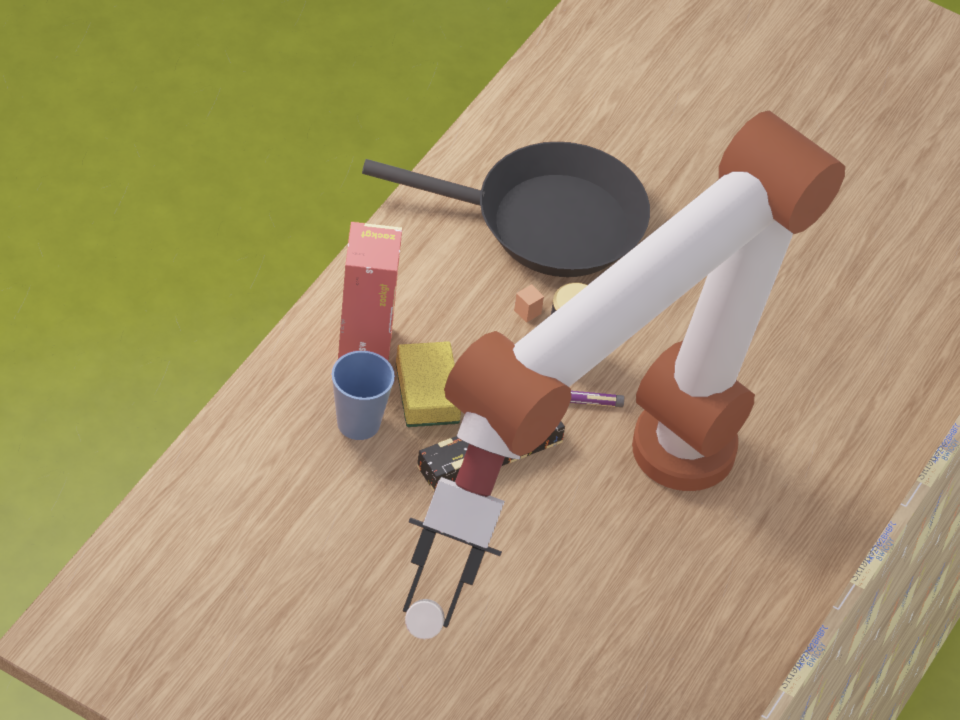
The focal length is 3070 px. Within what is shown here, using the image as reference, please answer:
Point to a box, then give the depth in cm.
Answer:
(369, 289), 400.6 cm

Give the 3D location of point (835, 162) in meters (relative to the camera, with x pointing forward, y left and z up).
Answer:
(3.706, -0.429, 0.238)

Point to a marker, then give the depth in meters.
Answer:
[597, 399], 4.116 meters

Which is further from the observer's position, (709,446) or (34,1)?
(34,1)

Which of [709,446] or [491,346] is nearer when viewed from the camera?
[491,346]

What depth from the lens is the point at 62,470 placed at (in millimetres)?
5019

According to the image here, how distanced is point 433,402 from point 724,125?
71.6 cm

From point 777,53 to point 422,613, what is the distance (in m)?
1.245

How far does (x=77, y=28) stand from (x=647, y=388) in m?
2.035

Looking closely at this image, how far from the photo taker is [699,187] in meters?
4.396

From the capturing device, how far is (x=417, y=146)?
5.542 m

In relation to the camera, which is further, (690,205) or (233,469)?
(233,469)

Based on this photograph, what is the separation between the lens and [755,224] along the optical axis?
3722mm

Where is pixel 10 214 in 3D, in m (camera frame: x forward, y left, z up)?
(5.357, 0.819, 0.254)

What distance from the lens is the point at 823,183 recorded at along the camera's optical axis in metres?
3.715

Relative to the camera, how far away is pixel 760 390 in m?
4.169

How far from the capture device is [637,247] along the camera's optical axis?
12.260 feet

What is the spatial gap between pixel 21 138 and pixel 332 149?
0.554 m

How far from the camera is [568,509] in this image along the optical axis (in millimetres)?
4014
